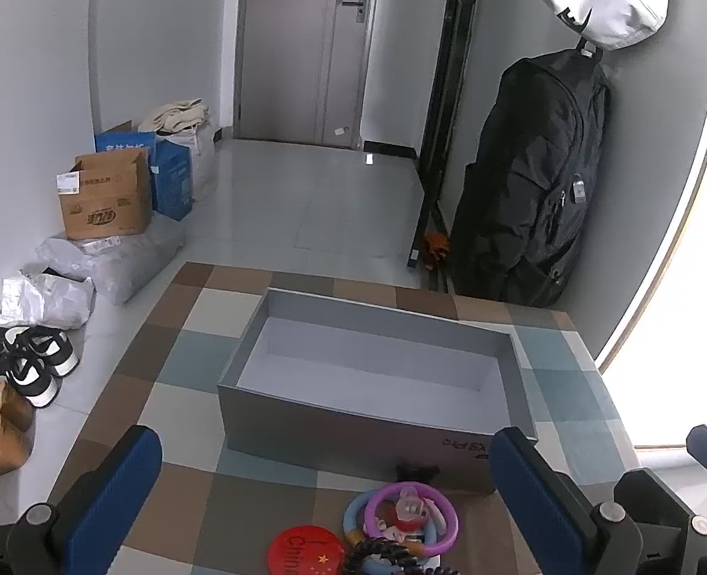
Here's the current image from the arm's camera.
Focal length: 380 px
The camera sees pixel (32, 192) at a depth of 78.6 cm.
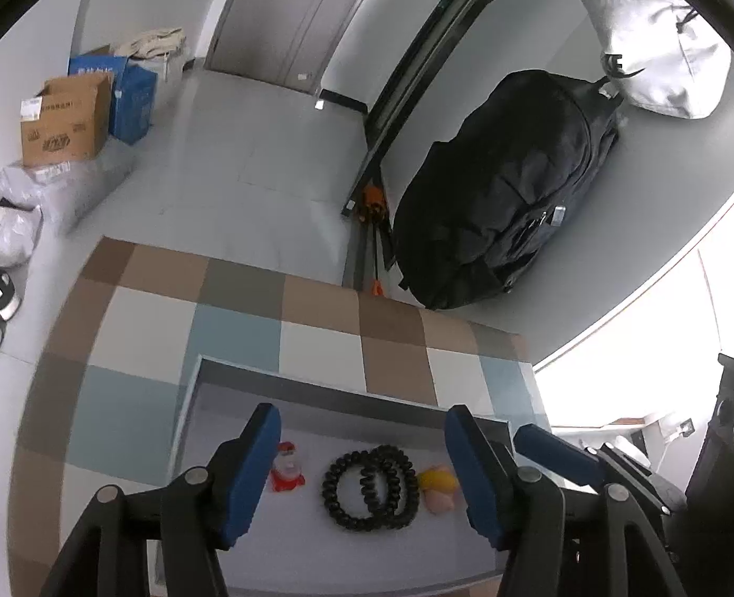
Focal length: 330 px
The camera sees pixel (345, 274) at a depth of 95.0 cm.
